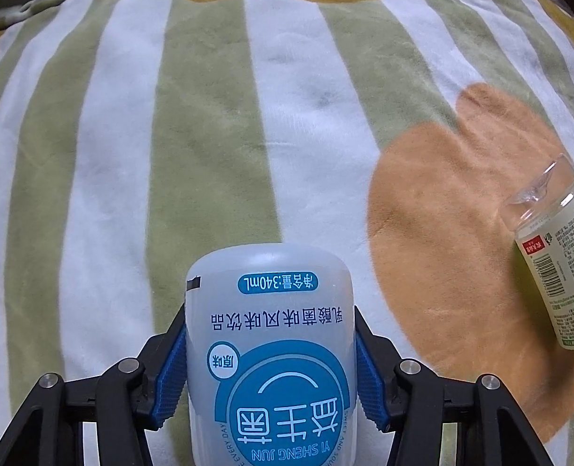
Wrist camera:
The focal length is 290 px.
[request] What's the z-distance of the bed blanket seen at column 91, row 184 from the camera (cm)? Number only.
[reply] 15.6
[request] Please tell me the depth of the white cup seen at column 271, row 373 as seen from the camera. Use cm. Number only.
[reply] 6.7
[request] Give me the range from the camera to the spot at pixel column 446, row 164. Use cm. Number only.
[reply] 16.2
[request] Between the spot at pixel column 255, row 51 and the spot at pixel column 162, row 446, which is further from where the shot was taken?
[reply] spot at pixel column 255, row 51
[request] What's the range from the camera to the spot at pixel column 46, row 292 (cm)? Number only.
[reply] 13.3
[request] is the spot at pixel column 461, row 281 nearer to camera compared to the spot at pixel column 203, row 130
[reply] Yes
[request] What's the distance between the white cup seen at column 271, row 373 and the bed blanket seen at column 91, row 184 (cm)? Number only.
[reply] 16.7
